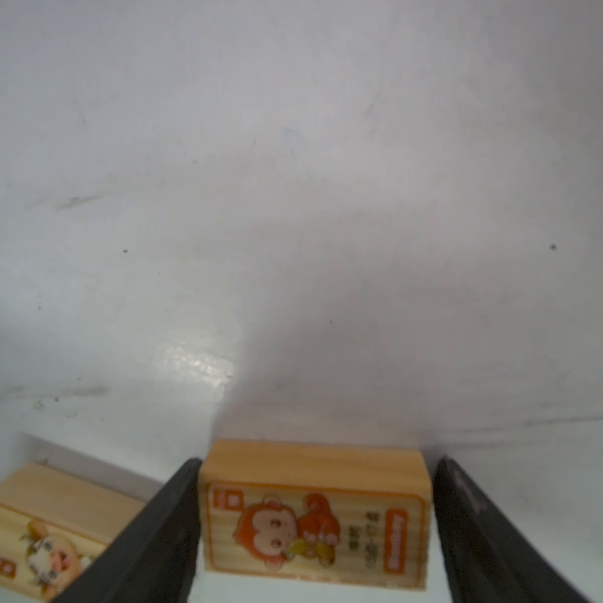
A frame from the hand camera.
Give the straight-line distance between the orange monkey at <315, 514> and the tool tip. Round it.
Approx. 1 cm.

